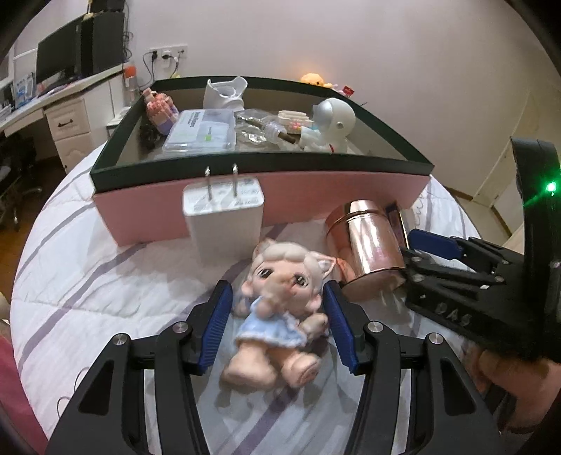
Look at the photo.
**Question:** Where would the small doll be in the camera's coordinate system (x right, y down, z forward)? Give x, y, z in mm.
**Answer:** (2, 34, 88)

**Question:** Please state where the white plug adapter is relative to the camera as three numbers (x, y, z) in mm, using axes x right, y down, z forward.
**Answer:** (-25, -3, 104)

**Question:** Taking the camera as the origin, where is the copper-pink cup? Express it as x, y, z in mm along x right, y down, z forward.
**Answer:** (54, 9, 118)

